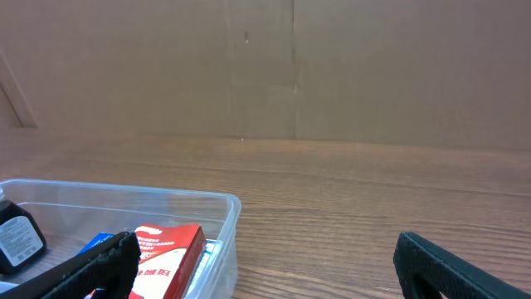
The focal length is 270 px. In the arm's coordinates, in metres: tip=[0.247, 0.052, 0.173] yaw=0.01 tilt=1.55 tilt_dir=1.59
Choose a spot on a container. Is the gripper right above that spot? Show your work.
Container: pixel (78, 210)
Spot straight below the gripper: below the image
Offset right in the image: about -0.247 m
Offset up in the image: about 0.200 m
Image right, in the arm's axes = (cos(yaw), sin(yaw)) = (cos(0.01), sin(0.01)) = (1.000, 0.010)
Image up, in the arm's axes = (-sin(yaw), cos(yaw)) = (-0.010, 1.000)
Move = offset right * image right + offset up * image up = -0.247 * (1.000, 0.010) + 0.200 * (-0.010, 1.000) = (-0.249, 0.198) m
Target = tip + move = (0.247, 0.052) + (-0.249, 0.198) = (-0.002, 0.250) m
Distance to move = sqrt((-0.249)^2 + 0.198^2) = 0.318 m
Lined up (within 0.02 m)? 0.318 >= 0.02, so no
